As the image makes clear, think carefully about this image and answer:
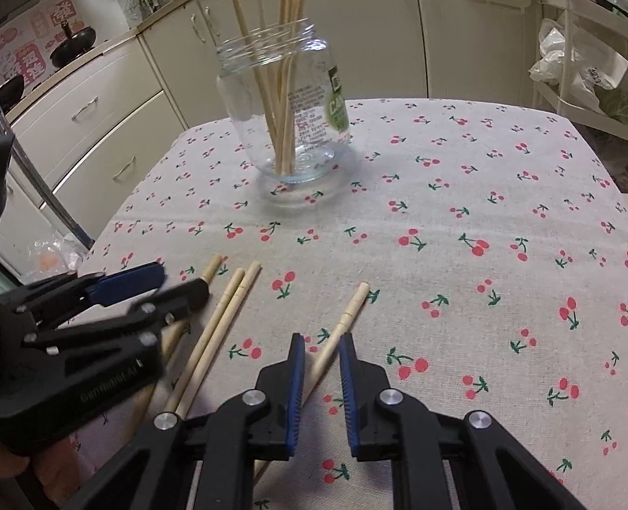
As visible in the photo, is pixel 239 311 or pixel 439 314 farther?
pixel 239 311

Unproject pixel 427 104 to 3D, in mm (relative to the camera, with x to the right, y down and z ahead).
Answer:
(116, -159, 253)

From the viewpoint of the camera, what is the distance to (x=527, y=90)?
57.2cm

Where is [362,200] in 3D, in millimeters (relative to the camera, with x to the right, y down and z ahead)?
(32, -37, 188)

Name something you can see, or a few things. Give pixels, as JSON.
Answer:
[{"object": "clear glass jar", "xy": [284, 101]}]

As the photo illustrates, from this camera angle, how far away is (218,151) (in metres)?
0.293

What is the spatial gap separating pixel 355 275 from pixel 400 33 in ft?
2.836

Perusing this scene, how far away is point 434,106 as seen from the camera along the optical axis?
248mm

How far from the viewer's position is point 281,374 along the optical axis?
91mm

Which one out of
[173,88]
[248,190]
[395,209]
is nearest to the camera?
[395,209]

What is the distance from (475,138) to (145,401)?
308 millimetres

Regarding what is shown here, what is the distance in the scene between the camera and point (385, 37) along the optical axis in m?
0.666

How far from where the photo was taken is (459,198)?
168 millimetres

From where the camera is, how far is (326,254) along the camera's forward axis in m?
0.165

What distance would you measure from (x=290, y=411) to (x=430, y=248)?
0.115m

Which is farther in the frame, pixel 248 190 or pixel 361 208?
pixel 248 190

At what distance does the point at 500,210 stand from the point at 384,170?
89mm

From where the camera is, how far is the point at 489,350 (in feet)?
0.347
